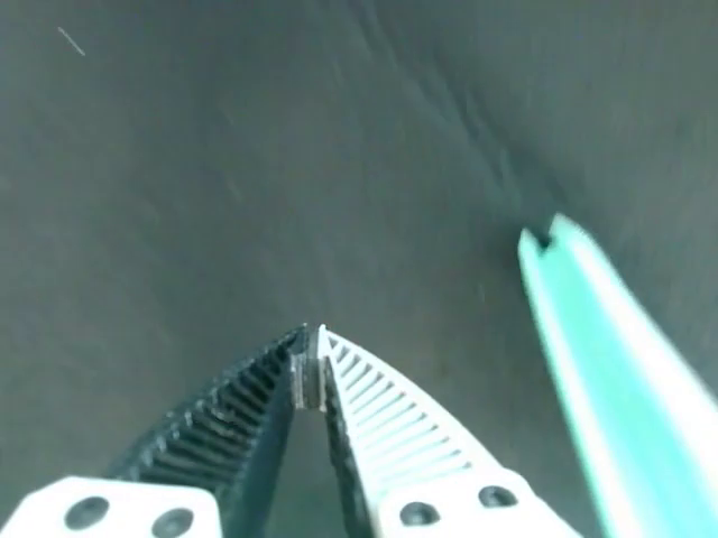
Camera-to-point at 422,276 range, in cm?

25.6 cm

distance camera the point at 44,194
Give it in cm.

23.1 cm

Give me the range from the camera to the point at 107,191. Give it in cm.

23.3 cm

Can you tell if the point at 205,303 is more than 40 cm away from the camera? Reply YES or NO.

NO

The point at 100,359: less than 60 cm from camera? Reply YES or NO.

YES

What is the direct line distance between the point at 583,136 and the point at 44,194, in cm?

25.4 cm

Report the point-to-point distance between the point at 100,359 and the point at 107,191. Give it in cm.

8.2 cm

